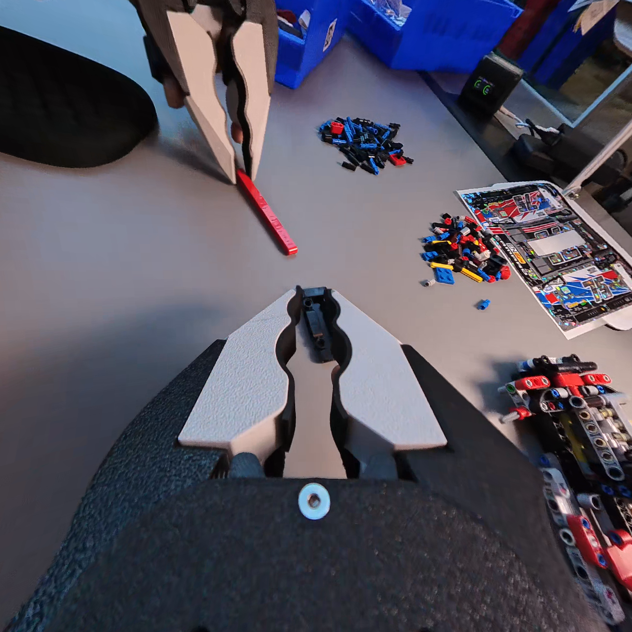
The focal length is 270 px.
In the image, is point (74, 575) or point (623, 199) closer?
point (74, 575)

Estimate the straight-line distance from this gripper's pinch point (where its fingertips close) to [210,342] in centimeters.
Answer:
7.7

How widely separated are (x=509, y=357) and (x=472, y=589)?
0.775 ft

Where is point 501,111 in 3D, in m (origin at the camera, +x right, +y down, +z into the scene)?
(0.346, -0.382, 0.494)

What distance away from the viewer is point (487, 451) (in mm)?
62

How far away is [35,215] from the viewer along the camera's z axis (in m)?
0.18

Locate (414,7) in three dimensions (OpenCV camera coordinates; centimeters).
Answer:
(14.6, -45.7, 39.2)

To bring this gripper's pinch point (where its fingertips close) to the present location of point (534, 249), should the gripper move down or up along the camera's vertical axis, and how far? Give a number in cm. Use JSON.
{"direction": "up", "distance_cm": 6.4}

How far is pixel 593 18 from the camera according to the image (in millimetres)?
325

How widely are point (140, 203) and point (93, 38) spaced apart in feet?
0.83

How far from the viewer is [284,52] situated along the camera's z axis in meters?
0.31

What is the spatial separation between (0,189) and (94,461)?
19.9 centimetres

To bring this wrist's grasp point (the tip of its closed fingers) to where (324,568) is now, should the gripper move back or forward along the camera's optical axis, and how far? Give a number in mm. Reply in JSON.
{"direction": "back", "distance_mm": 111}

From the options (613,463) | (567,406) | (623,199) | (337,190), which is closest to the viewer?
(613,463)

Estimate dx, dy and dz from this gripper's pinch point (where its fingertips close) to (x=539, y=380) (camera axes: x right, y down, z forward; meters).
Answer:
(0.159, 0.060, 0.035)

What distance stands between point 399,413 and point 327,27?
0.51m

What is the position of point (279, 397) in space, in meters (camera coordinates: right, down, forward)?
(-0.010, 0.023, 0.074)

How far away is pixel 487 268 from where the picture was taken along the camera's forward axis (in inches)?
10.51

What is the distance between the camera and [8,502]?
11.6cm

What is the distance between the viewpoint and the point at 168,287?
0.590 ft

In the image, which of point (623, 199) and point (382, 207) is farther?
point (623, 199)

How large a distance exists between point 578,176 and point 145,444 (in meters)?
0.52

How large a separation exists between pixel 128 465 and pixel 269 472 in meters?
0.10

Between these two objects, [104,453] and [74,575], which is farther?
[104,453]

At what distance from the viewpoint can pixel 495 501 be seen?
5.3 centimetres

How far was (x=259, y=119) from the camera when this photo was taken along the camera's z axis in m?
0.22

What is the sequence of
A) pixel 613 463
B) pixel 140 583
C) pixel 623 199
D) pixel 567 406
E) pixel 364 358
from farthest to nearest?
pixel 623 199
pixel 567 406
pixel 613 463
pixel 364 358
pixel 140 583
